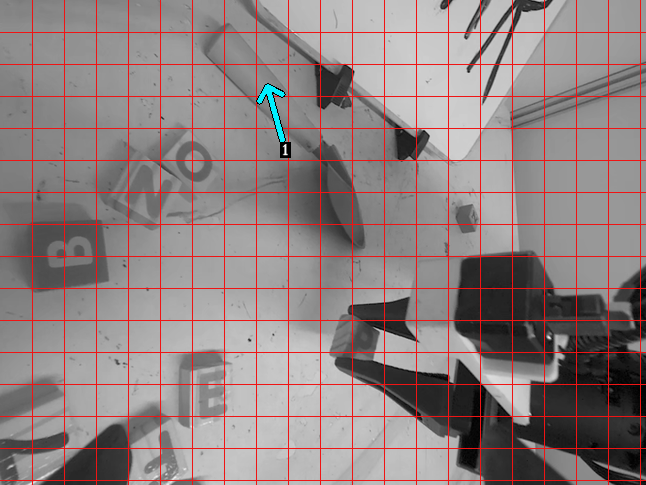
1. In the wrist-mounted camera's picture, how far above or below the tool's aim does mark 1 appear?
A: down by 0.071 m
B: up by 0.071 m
B: up by 0.071 m
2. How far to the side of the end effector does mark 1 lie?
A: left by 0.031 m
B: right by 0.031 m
A: left by 0.031 m
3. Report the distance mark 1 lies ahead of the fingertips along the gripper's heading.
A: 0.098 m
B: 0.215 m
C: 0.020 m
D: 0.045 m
B: 0.215 m
